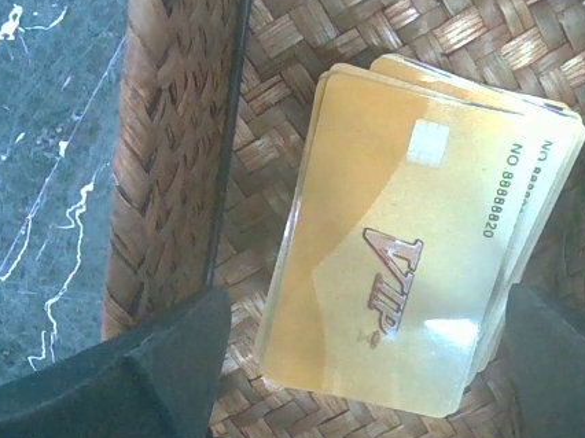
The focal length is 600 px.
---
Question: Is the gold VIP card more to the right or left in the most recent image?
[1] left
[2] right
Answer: 2

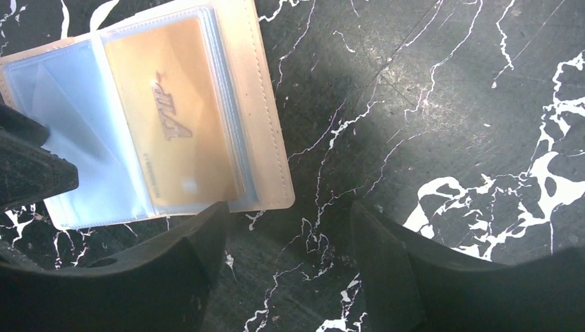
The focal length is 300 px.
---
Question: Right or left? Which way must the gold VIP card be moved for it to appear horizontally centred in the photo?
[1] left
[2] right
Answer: 2

